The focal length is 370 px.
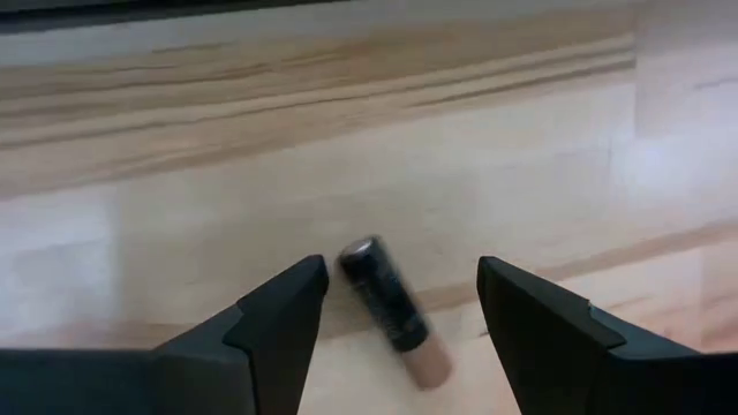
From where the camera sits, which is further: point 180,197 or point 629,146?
point 629,146

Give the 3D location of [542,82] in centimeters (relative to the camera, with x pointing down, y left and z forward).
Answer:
(-3.9, -5.2, 11.3)

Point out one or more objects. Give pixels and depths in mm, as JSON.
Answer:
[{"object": "single battery", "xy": [392, 306], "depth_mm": 109}]

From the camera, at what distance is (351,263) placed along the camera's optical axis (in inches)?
4.19

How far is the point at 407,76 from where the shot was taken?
104 millimetres

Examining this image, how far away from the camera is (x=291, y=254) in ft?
0.350

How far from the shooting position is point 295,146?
0.331ft

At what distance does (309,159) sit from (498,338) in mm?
68

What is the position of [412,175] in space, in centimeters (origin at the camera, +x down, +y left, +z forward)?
(-1.0, -1.2, 11.0)

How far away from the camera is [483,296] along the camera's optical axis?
0.339ft

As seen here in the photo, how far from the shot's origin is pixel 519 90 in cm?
11.2

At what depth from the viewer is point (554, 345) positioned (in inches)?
2.77

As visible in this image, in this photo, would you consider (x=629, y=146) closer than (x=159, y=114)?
No

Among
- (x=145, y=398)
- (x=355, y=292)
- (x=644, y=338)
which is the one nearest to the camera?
(x=145, y=398)

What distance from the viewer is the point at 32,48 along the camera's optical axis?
0.084 meters

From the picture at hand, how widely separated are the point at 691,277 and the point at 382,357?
0.403 ft

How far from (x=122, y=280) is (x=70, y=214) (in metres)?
0.021

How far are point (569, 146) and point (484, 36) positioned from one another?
45 millimetres
